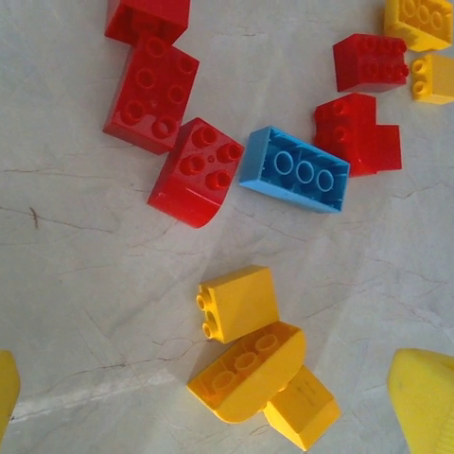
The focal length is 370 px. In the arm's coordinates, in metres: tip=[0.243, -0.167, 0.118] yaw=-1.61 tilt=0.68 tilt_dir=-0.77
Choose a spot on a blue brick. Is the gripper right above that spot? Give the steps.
Blue brick: pixel (284, 167)
Going straight down, the gripper lands at: (102, 307)
Offset right in the image ≈ 0.097 m
Offset up in the image ≈ 0.073 m
Image right, in the arm's axes = (cos(yaw), sin(yaw)) = (cos(-1.61), sin(-1.61)) = (-0.039, -0.999)
Image up, in the arm's axes = (-sin(yaw), cos(yaw)) = (0.999, -0.039)
Move = offset right × image right + offset up × image up = 0.097 × (-0.039, -0.999) + 0.073 × (0.999, -0.039) = (0.069, -0.100) m
Target = tip + move = (0.243, -0.167) + (0.069, -0.100) = (0.312, -0.267) m
Distance to move = √(0.069² + (-0.100)²) = 0.121 m
Lined up (within 0.02 m)? 0.121 ≥ 0.02, so no
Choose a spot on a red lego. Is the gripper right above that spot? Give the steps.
Red lego: pixel (198, 172)
Going straight down, the gripper lands at: (102, 307)
Offset right in the image ≈ 0.039 m
Offset up in the image ≈ 0.065 m
Image right, in the arm's axes = (cos(yaw), sin(yaw)) = (cos(-1.61), sin(-1.61)) = (-0.039, -0.999)
Image up, in the arm's axes = (-sin(yaw), cos(yaw)) = (0.999, -0.039)
Move = offset right × image right + offset up × image up = 0.039 × (-0.039, -0.999) + 0.065 × (0.999, -0.039) = (0.063, -0.041) m
Target = tip + move = (0.243, -0.167) + (0.063, -0.041) = (0.306, -0.208) m
Distance to move = √(0.063² + (-0.041)²) = 0.075 m
Lined up (within 0.02 m)? 0.075 ≥ 0.02, so no
